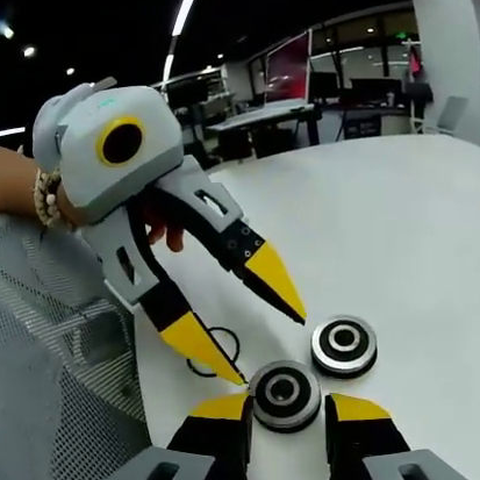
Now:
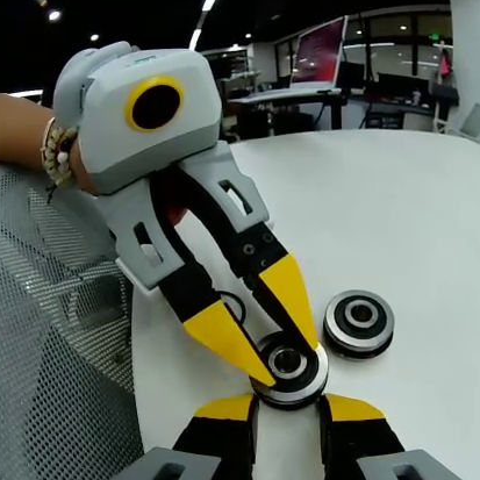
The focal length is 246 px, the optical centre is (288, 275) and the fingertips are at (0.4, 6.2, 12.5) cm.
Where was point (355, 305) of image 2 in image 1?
[337, 330]
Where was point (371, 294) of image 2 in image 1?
[352, 317]
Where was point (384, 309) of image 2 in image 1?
[365, 331]
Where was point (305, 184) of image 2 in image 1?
[285, 208]
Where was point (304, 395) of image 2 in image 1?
[300, 417]
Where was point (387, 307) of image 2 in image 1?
[369, 328]
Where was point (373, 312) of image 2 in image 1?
[355, 335]
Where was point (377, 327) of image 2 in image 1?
[360, 348]
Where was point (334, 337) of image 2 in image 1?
[321, 363]
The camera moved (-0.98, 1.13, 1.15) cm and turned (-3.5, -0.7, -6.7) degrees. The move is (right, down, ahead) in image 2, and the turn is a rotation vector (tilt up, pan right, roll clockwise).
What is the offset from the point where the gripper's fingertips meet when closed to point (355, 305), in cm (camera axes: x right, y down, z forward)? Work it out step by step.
In image 1: (337, 330)
Lens distortion: small
With the camera's turn undone = (337, 330) rotated by (3.5, 0.7, 6.7) degrees = (334, 320)
Disparity in x = 334 − 355 = -21 px
Pixels from centre = 334 − 288 = 46 px
Depth = (focal length × move right − pixels from centre × move ahead) / disparity = (246 × (-0.98) − 46 × 1.15) / (-21) = (-241.08 − 52.9) / (-21) = -293.98 / (-21) = 14.0 cm
Right of the camera = (x − centre x) × depth / focal length = (355 − 288) × 14.0 / 246 = 3.8 cm
Down from the camera = (y − centre y) × depth / focal length = (305 − 275) × 14.0 / 246 = 1.7 cm
Offset = (right, down, depth) − fingertips = (3.8, 1.7, 14.0) − (0.4, 6.2, 12.5) = (3.4, -4.5, 1.5) cm
Between the fingers? no
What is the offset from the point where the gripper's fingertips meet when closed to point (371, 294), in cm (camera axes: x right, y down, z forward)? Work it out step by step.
In image 1: (352, 317)
Lens distortion: small
With the camera's turn undone = (352, 317) rotated by (3.5, 0.7, 6.7) degrees = (350, 309)
Disparity in x = 350 − 371 = -21 px
Pixels from centre = 350 − 288 = 62 px
Depth = (focal length × move right − pixels from centre × move ahead) / disparity = (246 × (-0.98) − 62 × 1.15) / (-21) = (-241.08 − 71.3) / (-21) = -312.38 / (-21) = 14.9 cm
Right of the camera ≈ 5.2 cm
Down from the camera ≈ 1.2 cm
Offset = (right, down, depth) − fingertips = (5.2, 1.2, 14.9) − (0.4, 6.2, 12.5) = (4.8, -5.0, 2.4) cm
Between the fingers? no
